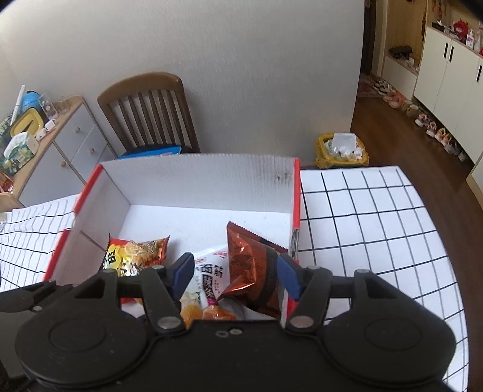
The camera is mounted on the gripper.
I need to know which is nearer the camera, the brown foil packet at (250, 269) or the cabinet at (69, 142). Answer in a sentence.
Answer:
It's the brown foil packet.
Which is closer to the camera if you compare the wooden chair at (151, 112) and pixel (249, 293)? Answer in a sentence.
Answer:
The closer one is pixel (249, 293).
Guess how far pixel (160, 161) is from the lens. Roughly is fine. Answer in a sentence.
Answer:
It's about 273 mm away.
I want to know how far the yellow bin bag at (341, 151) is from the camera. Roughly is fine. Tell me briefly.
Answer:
998 mm.
